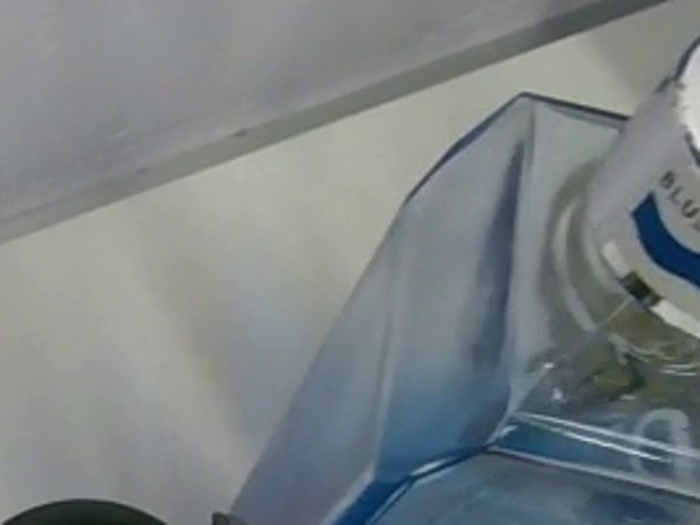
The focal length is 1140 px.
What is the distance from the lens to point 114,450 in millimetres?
419

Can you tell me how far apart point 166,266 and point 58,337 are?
56mm

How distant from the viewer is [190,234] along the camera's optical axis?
0.477 meters

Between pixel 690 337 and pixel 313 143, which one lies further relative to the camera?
pixel 313 143

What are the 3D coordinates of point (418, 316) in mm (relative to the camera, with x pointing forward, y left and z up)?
(182, -10, -9)

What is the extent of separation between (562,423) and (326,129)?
37.7cm

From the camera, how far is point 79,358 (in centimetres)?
43.5

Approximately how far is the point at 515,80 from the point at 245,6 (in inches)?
6.33

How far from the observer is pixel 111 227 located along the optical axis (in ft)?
1.538

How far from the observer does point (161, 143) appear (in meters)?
0.492

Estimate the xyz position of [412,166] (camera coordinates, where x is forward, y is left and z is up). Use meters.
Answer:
(0.525, -0.025, 0.041)

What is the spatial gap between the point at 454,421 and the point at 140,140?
0.346 metres

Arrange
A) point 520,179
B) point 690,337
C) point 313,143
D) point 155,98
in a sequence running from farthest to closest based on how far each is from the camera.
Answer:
1. point 313,143
2. point 155,98
3. point 520,179
4. point 690,337

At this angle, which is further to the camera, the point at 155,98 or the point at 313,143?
the point at 313,143

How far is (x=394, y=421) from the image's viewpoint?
175 mm

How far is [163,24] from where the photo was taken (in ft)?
1.418

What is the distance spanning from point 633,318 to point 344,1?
359 millimetres

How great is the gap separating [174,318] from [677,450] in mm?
318

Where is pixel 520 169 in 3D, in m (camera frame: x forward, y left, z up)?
(0.176, -0.024, 0.013)

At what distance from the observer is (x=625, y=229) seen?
0.148 metres

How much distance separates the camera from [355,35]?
0.520 m

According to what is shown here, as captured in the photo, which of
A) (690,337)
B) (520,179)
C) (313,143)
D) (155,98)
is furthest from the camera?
(313,143)
